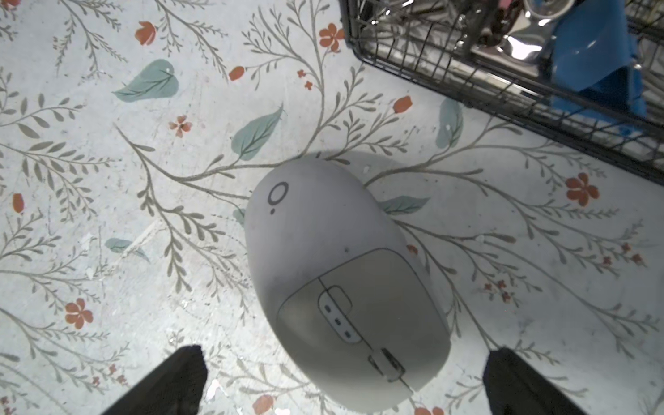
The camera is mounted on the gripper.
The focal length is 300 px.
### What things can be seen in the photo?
A computer mouse, a wire basket holding metal and blue items, and dark gripper tips

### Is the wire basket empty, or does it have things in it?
It has things in it

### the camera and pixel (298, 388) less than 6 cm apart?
no

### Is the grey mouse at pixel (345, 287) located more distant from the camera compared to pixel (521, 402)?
yes

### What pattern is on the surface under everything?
Leafy branches and small flowers

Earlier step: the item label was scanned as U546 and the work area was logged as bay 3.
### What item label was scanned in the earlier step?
U546

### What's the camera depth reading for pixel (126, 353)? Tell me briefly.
Pixel (126, 353) sits about 15.8 cm away.

